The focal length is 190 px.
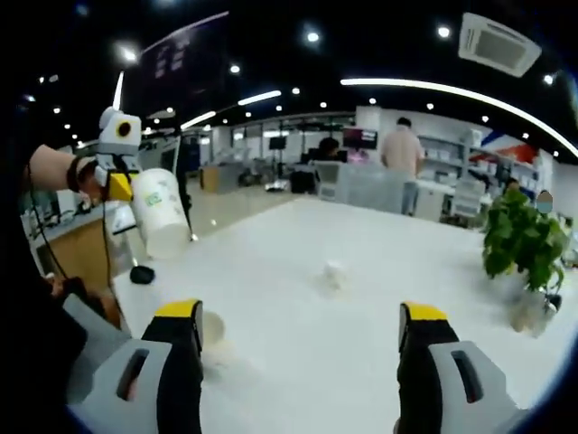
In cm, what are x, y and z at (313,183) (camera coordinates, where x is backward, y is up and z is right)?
(-438.3, 84.3, 35.6)

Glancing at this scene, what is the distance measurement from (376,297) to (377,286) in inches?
1.93

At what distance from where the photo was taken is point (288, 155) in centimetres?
534.2

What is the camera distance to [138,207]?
144mm

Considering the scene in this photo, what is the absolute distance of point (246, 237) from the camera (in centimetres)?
71.4

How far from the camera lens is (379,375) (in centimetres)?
21.6

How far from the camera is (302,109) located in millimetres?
5117

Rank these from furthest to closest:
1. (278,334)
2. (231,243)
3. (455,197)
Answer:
(455,197)
(231,243)
(278,334)

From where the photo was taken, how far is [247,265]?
53.7 cm

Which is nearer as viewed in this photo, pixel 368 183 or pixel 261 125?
pixel 368 183

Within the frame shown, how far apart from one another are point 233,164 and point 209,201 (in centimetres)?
140.3

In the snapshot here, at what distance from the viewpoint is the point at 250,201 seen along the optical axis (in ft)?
13.798

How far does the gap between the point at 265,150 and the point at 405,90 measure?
13.867 feet

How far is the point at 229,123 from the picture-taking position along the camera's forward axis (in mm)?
5075

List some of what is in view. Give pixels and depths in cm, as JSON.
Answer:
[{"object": "small cup", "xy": [335, 273], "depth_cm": 39.4}, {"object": "white table", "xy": [378, 297], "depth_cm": 40.6}]

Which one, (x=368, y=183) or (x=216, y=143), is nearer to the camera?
(x=368, y=183)

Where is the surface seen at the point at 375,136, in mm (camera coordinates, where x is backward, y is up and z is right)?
(-2751, 1363, 1254)

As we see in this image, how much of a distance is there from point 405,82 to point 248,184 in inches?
184.62
